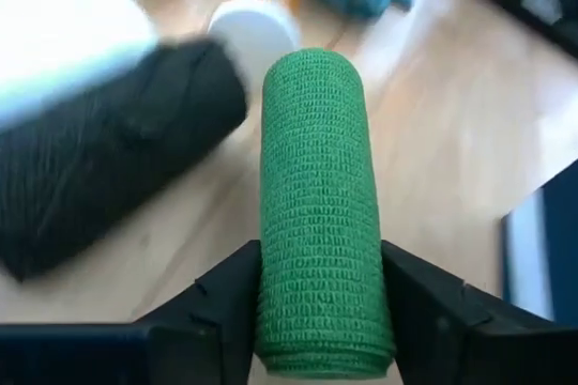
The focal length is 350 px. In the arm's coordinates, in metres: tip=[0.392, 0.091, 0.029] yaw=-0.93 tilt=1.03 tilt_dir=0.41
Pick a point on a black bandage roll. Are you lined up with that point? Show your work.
Black bandage roll: pixel (39, 188)
Spot straight below the gripper: (315, 252)
Error right in the picture: about -0.080 m
Error up in the picture: about 0.006 m
Picture right, in the arm's axes = (cos(yaw), sin(yaw)) = (cos(-0.93), sin(-0.93)) = (0.598, -0.802)
Picture up, in the arm's axes = (-sin(yaw), cos(yaw)) = (0.802, 0.598)
Move = error right * picture right + error up * picture up = -0.080 * (0.598, -0.802) + 0.006 * (0.802, 0.598) = (-0.043, 0.068) m
New position = tip + move = (0.392, 0.091) + (-0.043, 0.068) = (0.349, 0.159) m
Length of the move = sqrt((-0.043)^2 + 0.068^2) = 0.080 m
Lined up (within 0.02 m)? 0.080 >= 0.02, so no
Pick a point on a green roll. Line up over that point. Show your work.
Green roll: pixel (324, 327)
Spot straight below the gripper: (315, 252)
Error right in the picture: about -0.009 m (measured in the arm's xy plane; from this camera angle, the point appears right of the landing spot)
Error up in the picture: about -0.028 m
Picture right, in the arm's axes = (cos(yaw), sin(yaw)) = (cos(-0.93), sin(-0.93)) = (0.598, -0.802)
Picture up, in the arm's axes = (-sin(yaw), cos(yaw)) = (0.802, 0.598)
Move = error right * picture right + error up * picture up = -0.009 * (0.598, -0.802) + (-0.028) * (0.802, 0.598) = (-0.028, -0.010) m
New position = tip + move = (0.392, 0.091) + (-0.028, -0.010) = (0.364, 0.081) m
Length of the move = sqrt((-0.028)^2 + (-0.010)^2) = 0.030 m
Lined up already (within 0.02 m)? 0.030 >= 0.02, so no
